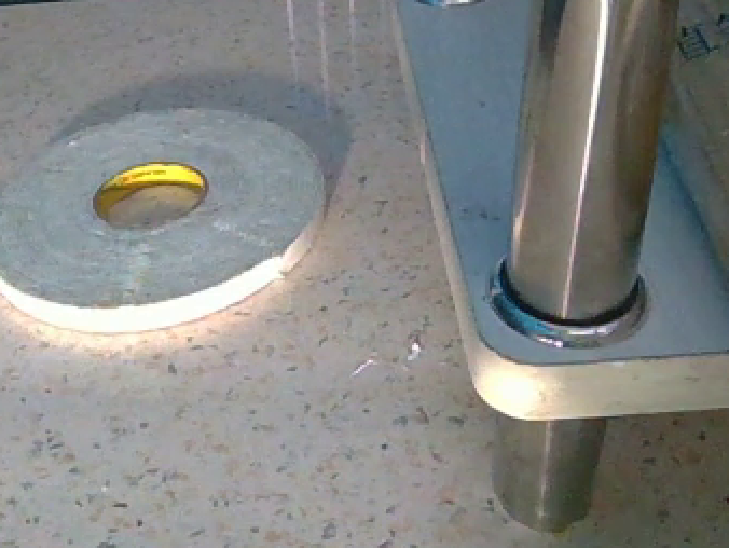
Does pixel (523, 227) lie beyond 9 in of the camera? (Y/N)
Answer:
N
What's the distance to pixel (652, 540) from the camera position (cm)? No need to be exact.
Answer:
20 cm
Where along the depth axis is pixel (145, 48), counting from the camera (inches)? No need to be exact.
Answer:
16 in
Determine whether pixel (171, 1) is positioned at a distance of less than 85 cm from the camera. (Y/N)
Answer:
Y
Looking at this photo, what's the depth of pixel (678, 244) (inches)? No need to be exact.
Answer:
7 in
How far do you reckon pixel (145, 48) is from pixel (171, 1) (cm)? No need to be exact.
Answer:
6 cm
